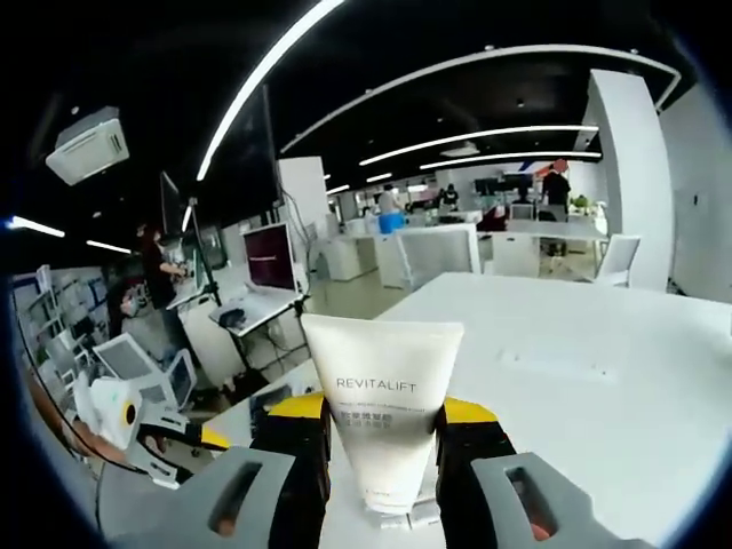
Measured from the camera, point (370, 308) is two hundred seventy-eight centimetres away.
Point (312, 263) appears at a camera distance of four hundred fifty-six centimetres.
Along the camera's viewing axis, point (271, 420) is eight centimetres out.
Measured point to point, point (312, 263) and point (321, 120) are two hundred sixty-five centimetres apart.
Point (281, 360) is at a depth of one hundred ninety centimetres.
